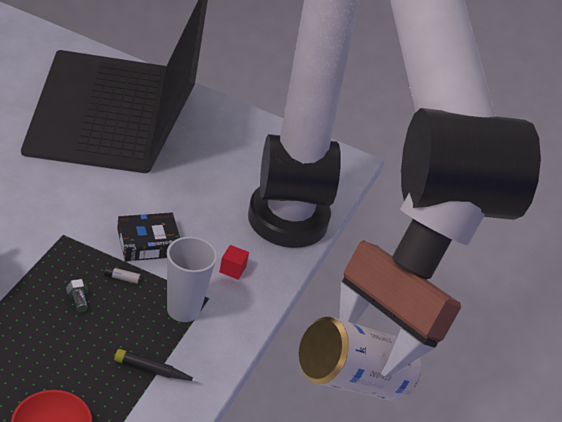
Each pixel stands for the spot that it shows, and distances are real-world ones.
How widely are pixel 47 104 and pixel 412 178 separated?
0.892 m

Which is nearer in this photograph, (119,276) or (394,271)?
(394,271)

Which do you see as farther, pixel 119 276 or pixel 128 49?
pixel 128 49

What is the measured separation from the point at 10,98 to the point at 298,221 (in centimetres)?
56.4

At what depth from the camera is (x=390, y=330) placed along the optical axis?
2.496 metres

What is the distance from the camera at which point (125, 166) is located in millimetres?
1558

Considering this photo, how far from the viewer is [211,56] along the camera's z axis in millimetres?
3320

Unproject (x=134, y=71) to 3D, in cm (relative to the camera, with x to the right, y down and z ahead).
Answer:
(-26.9, -25.6, 175.7)

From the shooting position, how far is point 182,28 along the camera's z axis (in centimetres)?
342.3

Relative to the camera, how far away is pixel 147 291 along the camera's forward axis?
1.377 metres

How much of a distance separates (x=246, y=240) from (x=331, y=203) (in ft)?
0.474

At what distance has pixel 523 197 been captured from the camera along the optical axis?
0.910 metres

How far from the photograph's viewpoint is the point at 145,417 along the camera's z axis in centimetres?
121.7

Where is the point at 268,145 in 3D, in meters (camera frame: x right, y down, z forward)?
(-0.019, -0.099, 1.442)

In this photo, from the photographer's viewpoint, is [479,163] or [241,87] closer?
[479,163]

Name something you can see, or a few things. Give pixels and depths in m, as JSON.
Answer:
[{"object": "battery", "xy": [122, 275], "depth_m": 1.375}, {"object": "marker", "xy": [151, 366], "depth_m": 1.259}]

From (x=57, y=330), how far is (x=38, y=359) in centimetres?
5.6

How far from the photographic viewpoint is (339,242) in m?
2.719
